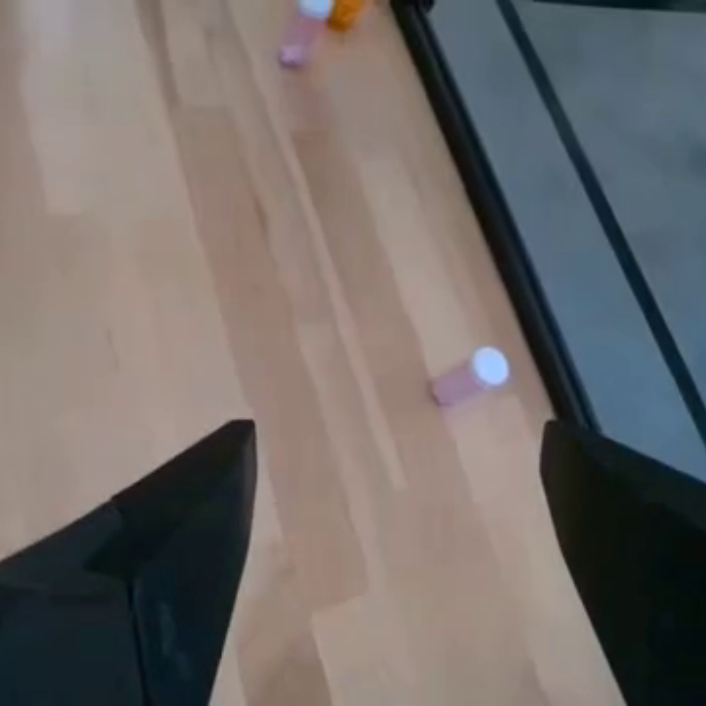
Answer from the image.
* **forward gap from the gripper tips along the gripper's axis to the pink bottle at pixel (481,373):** 29.1 cm
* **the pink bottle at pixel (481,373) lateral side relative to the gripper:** Right
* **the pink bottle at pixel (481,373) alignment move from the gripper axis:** 8.6 cm right / 10.5 cm down
